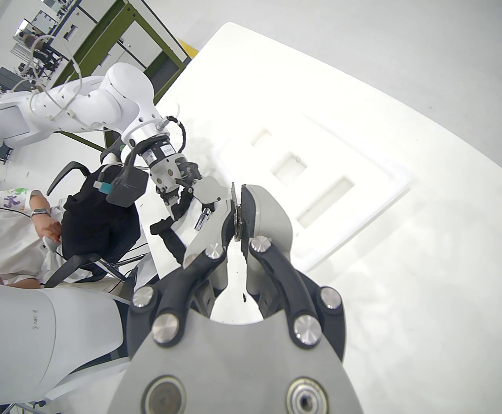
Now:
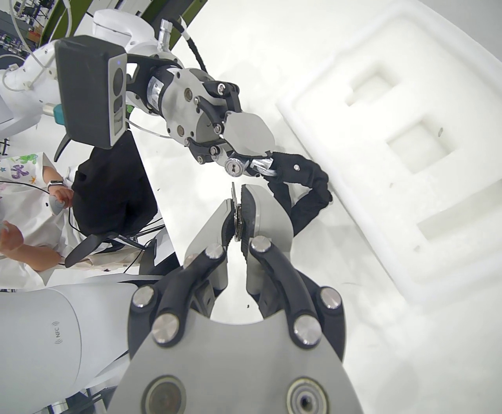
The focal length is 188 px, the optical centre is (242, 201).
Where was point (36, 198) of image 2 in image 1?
[25, 224]
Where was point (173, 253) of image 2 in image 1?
[155, 275]
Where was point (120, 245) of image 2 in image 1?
[100, 274]
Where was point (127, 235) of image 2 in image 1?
[109, 261]
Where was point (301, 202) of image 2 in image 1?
hidden
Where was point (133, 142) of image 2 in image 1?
hidden
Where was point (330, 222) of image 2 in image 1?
hidden
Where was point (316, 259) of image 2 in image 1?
hidden
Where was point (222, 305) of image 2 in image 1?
hidden
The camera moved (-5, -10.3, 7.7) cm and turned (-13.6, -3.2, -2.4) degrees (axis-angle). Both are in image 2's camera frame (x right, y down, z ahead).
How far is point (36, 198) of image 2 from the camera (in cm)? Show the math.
Match in image 1: (25, 224)
Lens distortion: too large to triangulate
Estimated depth ≈ 66.2 cm
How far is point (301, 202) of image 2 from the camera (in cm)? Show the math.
Match in image 1: hidden, so can't triangulate
Estimated depth ≈ 28.6 cm
